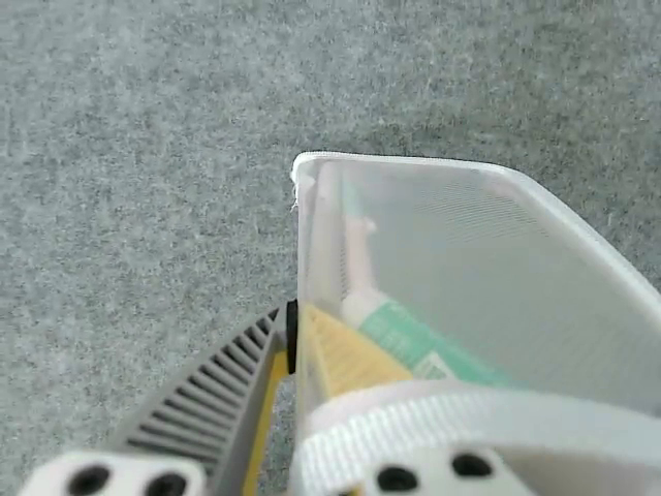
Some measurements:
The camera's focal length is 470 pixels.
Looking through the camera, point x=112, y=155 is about 0.207 metres away.
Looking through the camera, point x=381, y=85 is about 0.201 metres away.
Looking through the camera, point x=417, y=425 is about 0.065 metres away.
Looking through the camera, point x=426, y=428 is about 0.065 metres away.
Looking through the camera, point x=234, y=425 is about 0.069 metres away.
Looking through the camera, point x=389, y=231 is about 0.174 metres away.
